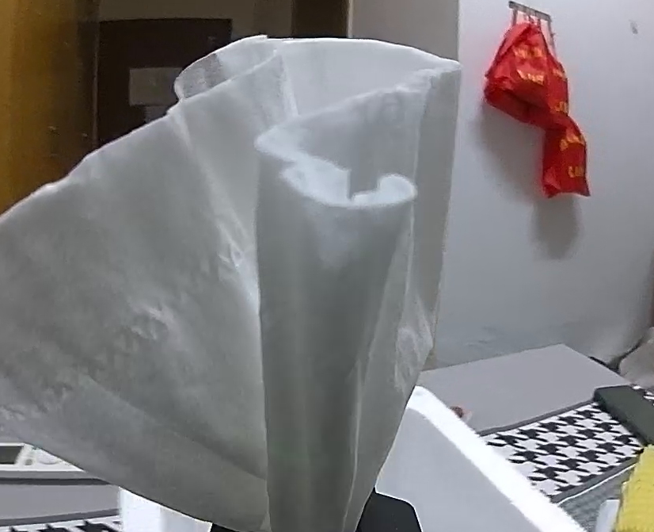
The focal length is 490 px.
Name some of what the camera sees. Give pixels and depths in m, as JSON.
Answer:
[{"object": "white tissue", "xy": [214, 304], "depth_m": 0.060}]

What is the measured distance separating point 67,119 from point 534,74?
6.646ft

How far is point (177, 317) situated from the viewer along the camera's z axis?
0.195 ft

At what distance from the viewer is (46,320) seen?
0.055 meters

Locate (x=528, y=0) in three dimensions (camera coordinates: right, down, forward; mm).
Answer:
(693, -944, 1416)

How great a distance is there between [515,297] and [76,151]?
232.2cm

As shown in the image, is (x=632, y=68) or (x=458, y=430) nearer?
(x=458, y=430)

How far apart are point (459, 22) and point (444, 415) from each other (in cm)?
143.2

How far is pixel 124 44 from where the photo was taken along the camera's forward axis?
3.266 m

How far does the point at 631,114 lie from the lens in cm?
173.3

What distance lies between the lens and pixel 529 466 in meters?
0.445

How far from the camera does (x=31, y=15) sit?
1158 millimetres

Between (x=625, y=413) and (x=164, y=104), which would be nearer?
(x=625, y=413)

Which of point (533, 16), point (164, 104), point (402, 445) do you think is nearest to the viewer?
point (402, 445)

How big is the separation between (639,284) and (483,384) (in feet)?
6.209

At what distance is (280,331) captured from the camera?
5.2 cm

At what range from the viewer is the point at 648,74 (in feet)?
5.666

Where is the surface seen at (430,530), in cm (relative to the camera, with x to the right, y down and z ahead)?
(5.7, 14.1, 23.1)
